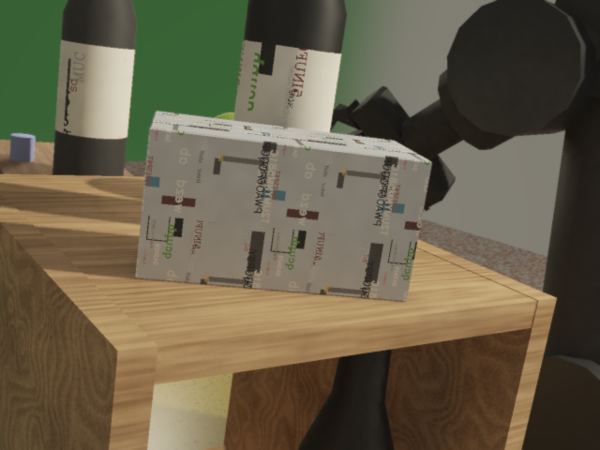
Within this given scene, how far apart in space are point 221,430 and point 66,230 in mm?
406

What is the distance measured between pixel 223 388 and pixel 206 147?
21.98 inches

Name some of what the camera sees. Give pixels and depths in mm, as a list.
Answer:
- box (279, 208): 362 mm

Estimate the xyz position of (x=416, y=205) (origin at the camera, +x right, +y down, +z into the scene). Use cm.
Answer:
(5.7, -0.9, 37.1)

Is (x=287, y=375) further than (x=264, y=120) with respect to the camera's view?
Yes

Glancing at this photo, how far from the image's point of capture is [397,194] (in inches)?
14.50

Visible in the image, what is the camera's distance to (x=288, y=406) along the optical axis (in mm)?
623

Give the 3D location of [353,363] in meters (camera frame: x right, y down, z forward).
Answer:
(0.031, 0.078, 0.431)

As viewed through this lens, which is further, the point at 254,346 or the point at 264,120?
the point at 264,120

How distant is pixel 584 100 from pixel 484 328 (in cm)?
29.0

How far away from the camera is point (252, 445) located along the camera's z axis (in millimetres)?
671

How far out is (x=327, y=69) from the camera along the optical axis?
0.448 meters

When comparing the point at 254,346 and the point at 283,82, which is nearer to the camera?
the point at 254,346

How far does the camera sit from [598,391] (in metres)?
0.633

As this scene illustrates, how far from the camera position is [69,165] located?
637mm

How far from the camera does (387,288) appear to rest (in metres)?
0.380

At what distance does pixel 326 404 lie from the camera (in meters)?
0.448

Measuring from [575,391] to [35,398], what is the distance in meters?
0.457
